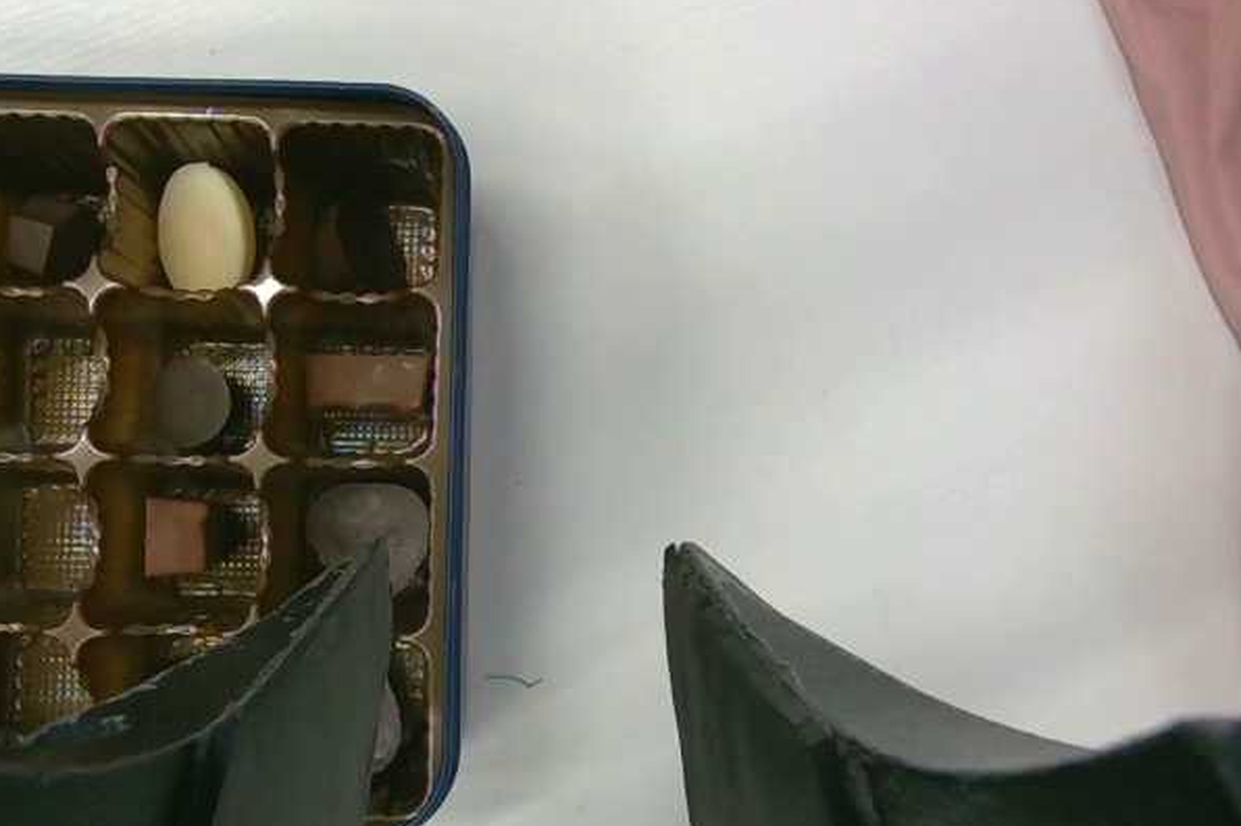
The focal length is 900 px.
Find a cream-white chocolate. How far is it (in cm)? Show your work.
Location: (205, 227)
Edges: (159, 226), (252, 226)
Apparent size = 252 - 159 = 93 px
Actual size ≈ 2.5 cm
Distance from the camera = focal length * actual size / apparent size = 900 * 2.5 / 93 = 24.2 cm
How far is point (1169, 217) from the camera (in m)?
0.287
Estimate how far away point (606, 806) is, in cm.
26.5
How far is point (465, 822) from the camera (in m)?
0.263
